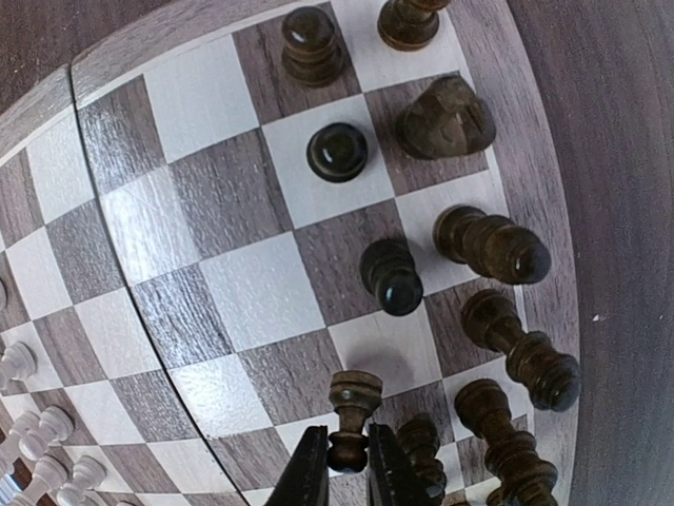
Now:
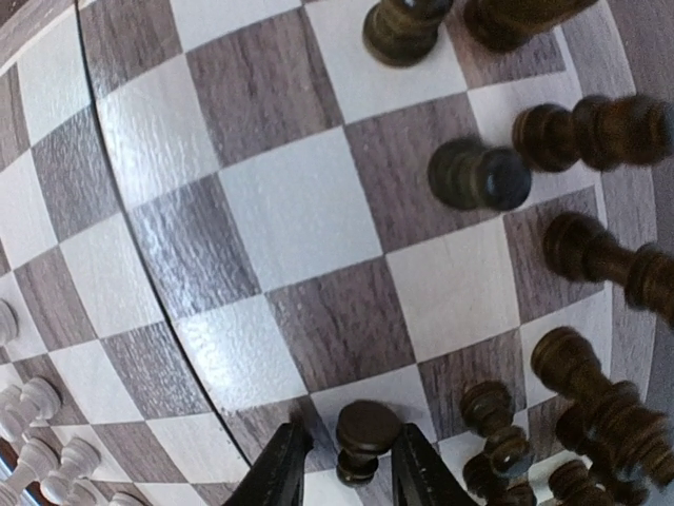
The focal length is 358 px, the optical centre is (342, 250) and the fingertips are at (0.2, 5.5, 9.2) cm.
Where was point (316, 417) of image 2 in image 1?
[280, 443]
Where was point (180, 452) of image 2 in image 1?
[174, 468]
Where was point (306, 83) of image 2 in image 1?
[264, 195]
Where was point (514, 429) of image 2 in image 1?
[433, 461]
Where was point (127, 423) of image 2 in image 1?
[131, 444]
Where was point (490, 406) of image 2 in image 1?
[416, 441]
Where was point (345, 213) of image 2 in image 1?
[296, 296]
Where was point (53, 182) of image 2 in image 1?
[66, 257]
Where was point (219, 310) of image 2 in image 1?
[204, 363]
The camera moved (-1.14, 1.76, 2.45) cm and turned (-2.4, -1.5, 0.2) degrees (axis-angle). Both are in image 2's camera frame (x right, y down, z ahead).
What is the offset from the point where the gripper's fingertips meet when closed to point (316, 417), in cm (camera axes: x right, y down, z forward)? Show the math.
In image 1: (280, 443)
Lens distortion: too large to triangulate
Depth by eye ≈ 9.2 cm
Right of the camera ≈ -0.7 cm
Down from the camera ≈ 4.7 cm
From the fingertips = (right, down, depth) - fingertips = (-0.7, 4.7, 9.2) - (0.2, 5.5, 9.2) = (-0.9, -0.8, 0.0) cm
Between the fingers? yes
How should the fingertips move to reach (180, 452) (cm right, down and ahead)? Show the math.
In image 1: (174, 468)
Lens distortion: too large to triangulate
Depth by eye ≈ 9.8 cm
Right of the camera ≈ -5.4 cm
Down from the camera ≈ 6.7 cm
From the fingertips = (right, down, depth) - fingertips = (-5.4, 6.7, 9.8) - (0.2, 5.5, 9.2) = (-5.6, 1.2, 0.6) cm
Between the fingers? no
